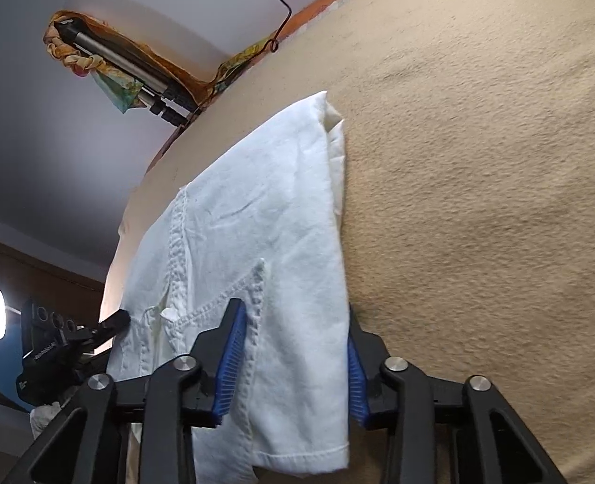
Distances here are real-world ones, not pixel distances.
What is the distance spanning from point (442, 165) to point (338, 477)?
5.39 inches

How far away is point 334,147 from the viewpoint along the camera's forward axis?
5.67 inches

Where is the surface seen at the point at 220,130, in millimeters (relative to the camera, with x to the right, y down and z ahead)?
(-83, -122, 294)

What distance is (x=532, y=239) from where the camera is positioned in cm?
7.5

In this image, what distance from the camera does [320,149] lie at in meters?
0.136

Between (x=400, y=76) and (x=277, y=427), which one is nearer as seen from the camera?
(x=277, y=427)

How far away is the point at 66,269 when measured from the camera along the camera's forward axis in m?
1.225

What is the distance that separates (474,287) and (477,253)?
0.041 ft

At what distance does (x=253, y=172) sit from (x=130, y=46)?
40.6cm

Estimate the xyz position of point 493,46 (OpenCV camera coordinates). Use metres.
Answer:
(0.103, -0.101, 0.099)

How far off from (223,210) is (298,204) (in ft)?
0.177

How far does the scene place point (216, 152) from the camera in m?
0.276

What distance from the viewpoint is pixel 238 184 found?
163mm

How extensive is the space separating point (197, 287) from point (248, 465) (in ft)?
0.325

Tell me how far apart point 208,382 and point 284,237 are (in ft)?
0.237

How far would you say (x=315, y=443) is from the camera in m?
0.083

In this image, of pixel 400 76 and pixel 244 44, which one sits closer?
pixel 400 76

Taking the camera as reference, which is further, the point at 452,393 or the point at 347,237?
the point at 347,237

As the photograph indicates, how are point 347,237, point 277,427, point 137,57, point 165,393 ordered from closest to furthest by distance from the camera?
point 165,393
point 277,427
point 347,237
point 137,57

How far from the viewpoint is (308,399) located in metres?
0.089

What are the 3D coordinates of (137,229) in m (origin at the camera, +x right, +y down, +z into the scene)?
(-0.242, -0.020, 0.393)

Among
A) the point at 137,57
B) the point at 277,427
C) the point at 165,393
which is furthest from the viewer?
the point at 137,57

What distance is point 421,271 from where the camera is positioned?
10.2cm
